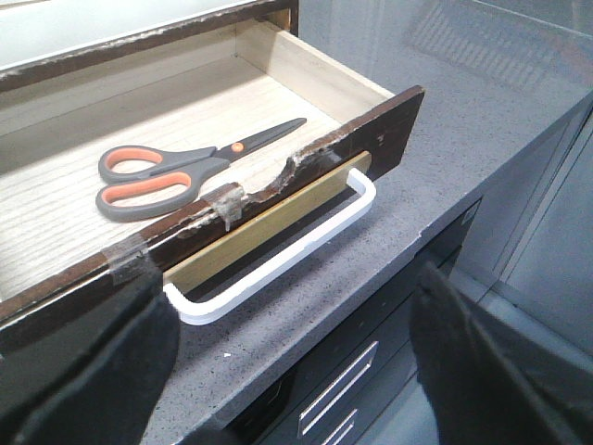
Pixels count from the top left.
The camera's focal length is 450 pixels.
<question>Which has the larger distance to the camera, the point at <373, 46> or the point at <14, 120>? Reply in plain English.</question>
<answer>The point at <373, 46>, I'd say.</answer>
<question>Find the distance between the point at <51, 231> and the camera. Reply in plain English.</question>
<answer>Estimated at 12.5 inches.</answer>
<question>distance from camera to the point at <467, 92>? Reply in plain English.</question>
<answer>It's about 27.7 inches away.</answer>
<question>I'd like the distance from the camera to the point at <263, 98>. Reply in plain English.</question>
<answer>Maybe 17.7 inches.</answer>
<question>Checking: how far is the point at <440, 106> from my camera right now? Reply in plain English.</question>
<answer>Maybe 26.5 inches.</answer>
